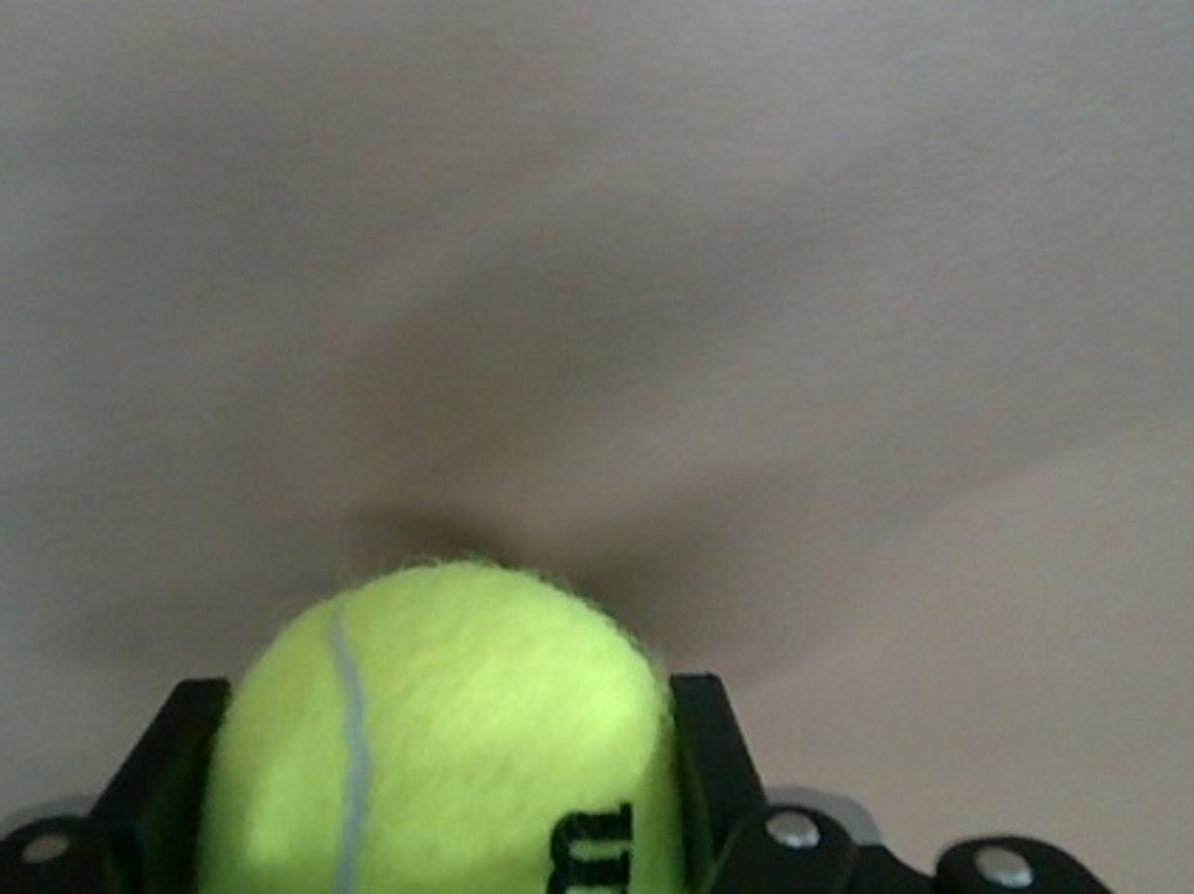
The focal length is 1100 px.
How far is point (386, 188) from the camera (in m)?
0.156
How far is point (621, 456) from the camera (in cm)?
17.5
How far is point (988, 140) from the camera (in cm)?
16.0
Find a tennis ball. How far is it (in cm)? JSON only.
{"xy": [442, 821], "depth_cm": 11.7}
